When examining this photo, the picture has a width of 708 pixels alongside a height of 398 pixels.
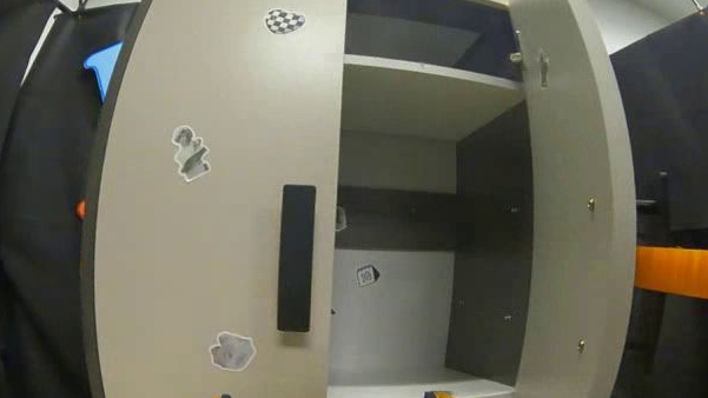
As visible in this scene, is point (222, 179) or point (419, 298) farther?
point (419, 298)

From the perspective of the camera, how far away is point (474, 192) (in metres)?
0.63

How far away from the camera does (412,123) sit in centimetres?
62.2

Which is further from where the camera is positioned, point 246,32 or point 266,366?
point 246,32

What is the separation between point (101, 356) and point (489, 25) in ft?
2.34

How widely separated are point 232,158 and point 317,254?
0.14 m

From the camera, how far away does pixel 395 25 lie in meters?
0.54

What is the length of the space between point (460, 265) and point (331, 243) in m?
0.39

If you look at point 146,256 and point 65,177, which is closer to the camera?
point 146,256

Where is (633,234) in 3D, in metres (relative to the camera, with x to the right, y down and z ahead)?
(0.252, 0.028, 0.271)

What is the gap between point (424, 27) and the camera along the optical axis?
541mm

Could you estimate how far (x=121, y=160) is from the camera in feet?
1.09

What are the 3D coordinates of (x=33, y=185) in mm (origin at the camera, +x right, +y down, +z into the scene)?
(-745, -63, 647)

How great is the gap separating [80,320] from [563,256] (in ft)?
2.99

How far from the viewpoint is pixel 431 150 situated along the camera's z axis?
71.3 centimetres

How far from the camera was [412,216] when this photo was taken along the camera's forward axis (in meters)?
0.69

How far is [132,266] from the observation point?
0.32 metres

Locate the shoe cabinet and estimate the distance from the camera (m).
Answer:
[249, 197], 0.350 m
